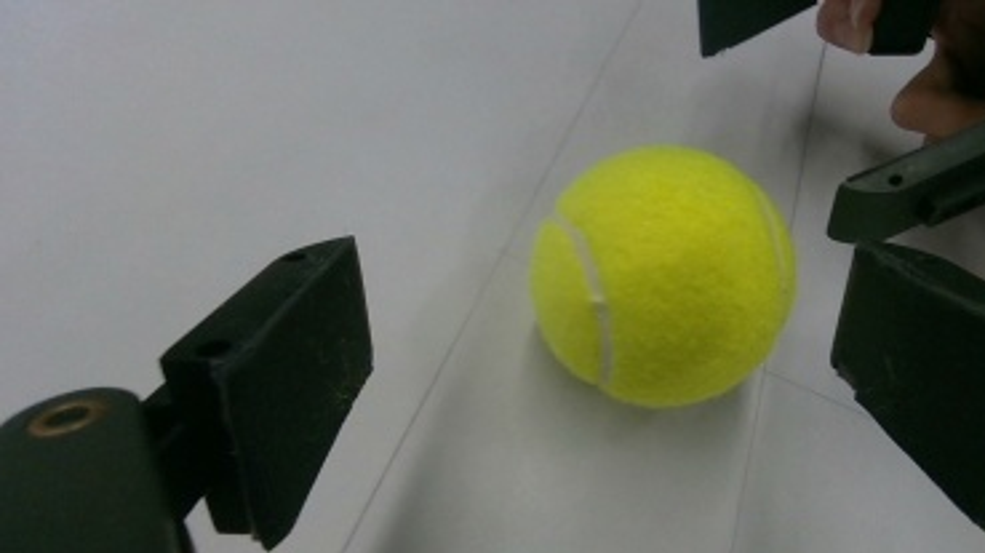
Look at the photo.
<question>Teleop here, how wide is the ball so I can set the jaws?</question>
<answer>Roughly 5.9 cm</answer>
<question>Estimate the distance between the camera and the ball.</question>
<answer>Roughly 12.0 cm</answer>
